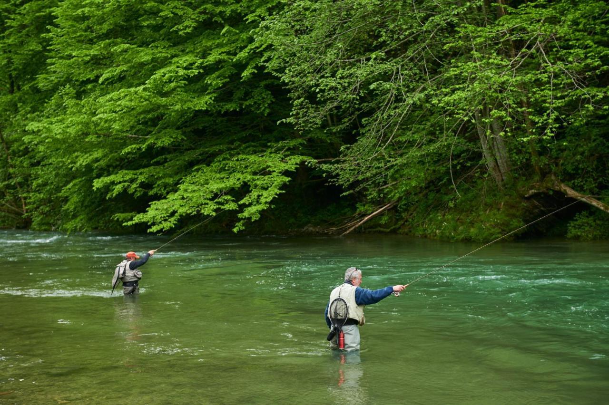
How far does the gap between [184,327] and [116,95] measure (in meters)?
13.8

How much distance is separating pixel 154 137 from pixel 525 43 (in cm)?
1180

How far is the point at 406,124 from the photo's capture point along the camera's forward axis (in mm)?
20141

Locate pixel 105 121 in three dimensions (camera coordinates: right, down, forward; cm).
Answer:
(-640, -261, 2225)

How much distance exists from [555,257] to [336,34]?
25.3 ft

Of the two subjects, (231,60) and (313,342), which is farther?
(231,60)

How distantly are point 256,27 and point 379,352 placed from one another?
696 inches

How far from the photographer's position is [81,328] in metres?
9.49

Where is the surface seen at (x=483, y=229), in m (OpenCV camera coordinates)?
(5.08, 0.76, 19.61)

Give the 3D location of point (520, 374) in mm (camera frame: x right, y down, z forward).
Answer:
(2148, 1712, 6887)

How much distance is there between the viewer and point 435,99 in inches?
617

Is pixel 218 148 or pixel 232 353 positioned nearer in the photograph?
pixel 232 353

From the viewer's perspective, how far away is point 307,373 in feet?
23.1

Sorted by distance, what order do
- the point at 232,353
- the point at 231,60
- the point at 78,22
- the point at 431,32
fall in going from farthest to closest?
1. the point at 78,22
2. the point at 231,60
3. the point at 431,32
4. the point at 232,353

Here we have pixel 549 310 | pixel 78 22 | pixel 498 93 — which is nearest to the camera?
pixel 549 310

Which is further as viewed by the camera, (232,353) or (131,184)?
(131,184)

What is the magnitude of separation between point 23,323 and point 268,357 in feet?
13.7

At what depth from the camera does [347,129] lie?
78.7 ft

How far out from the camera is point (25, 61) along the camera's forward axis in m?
33.1

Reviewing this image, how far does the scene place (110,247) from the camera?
22750 millimetres

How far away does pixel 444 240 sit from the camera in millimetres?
20328

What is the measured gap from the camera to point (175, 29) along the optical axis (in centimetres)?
2256

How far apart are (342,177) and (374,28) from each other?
4084 mm
